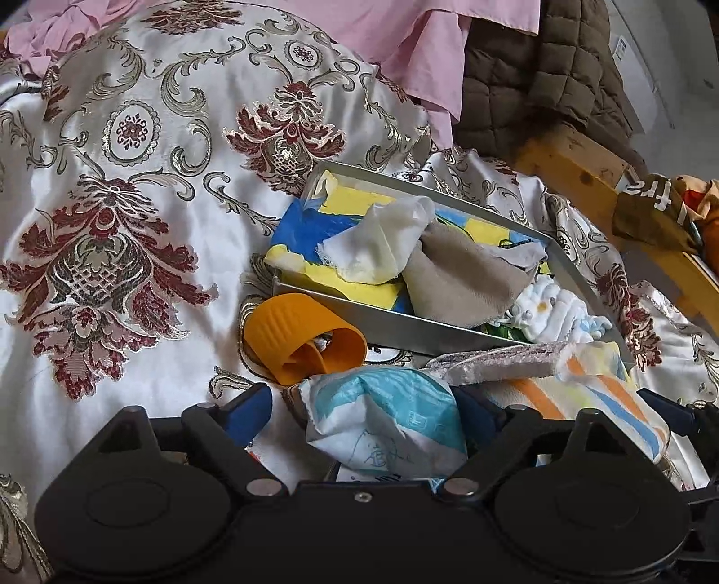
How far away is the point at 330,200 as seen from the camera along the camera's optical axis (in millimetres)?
369

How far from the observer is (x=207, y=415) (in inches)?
3.81

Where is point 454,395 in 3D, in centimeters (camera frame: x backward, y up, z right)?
(-13.3, -3.6, 3.7)

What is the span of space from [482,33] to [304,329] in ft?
2.595

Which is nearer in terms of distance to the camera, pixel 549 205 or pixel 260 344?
pixel 260 344

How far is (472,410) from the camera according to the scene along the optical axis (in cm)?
11.5

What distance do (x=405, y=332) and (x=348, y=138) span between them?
33.2 centimetres

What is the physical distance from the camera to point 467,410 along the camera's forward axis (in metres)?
0.120

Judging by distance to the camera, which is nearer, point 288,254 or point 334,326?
point 334,326

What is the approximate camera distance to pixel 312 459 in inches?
5.87

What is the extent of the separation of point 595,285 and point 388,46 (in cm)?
74.0

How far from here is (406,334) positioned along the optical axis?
0.224 m

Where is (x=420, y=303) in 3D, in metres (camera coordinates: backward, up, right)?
(-0.260, 0.005, 0.044)

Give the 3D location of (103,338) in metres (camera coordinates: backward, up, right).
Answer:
(-0.139, -0.015, -0.139)

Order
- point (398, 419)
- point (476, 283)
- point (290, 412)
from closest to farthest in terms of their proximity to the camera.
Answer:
point (398, 419), point (290, 412), point (476, 283)

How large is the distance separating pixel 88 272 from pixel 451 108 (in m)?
0.695

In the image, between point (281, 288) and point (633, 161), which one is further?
point (633, 161)

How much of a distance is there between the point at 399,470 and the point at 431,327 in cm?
10.8

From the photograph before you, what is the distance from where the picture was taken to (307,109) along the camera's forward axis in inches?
15.45

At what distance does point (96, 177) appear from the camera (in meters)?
0.200

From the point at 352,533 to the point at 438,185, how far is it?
50.6cm

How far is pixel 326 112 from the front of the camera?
40.8cm

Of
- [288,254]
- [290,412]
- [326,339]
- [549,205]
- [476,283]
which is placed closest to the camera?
[290,412]
